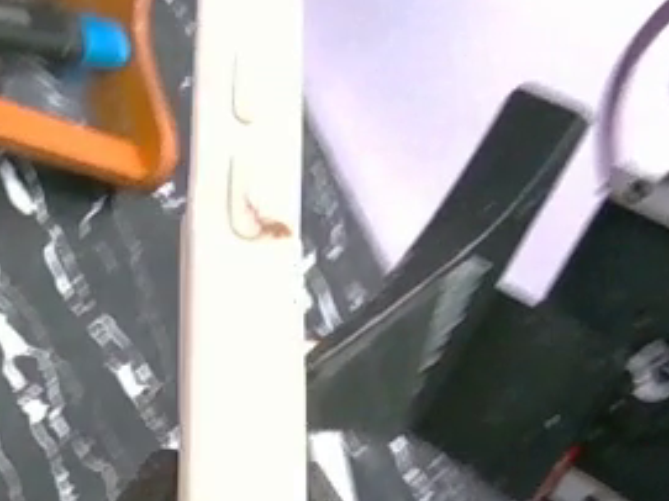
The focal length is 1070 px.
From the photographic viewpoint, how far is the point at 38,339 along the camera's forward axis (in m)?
0.443

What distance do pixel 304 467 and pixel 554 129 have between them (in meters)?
0.205

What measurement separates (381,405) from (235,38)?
16.1 cm

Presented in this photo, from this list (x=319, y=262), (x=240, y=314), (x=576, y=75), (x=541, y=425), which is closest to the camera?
(x=240, y=314)

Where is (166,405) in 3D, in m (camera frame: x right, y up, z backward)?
(-0.080, -0.074, -0.497)

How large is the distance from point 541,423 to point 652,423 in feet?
0.092

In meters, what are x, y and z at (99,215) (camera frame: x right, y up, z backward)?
(-0.115, 0.016, -0.521)

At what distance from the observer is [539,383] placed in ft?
0.934

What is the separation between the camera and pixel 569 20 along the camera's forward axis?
748mm

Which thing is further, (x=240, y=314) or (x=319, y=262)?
(x=319, y=262)

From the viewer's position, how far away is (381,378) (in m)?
0.259

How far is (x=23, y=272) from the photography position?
17.96 inches

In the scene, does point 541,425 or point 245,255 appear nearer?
point 245,255

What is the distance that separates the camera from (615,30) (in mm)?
736

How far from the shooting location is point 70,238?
0.495 meters

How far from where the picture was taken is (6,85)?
49.0cm

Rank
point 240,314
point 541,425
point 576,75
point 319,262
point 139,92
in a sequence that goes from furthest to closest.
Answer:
point 576,75
point 319,262
point 139,92
point 541,425
point 240,314

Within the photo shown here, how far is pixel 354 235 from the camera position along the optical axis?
76.5cm

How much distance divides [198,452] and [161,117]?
1.470 feet

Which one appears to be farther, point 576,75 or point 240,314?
point 576,75

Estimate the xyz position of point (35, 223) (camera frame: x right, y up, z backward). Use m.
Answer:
(-0.136, 0.012, -0.479)

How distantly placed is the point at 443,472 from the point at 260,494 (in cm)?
63.7

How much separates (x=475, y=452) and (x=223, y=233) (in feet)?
0.643
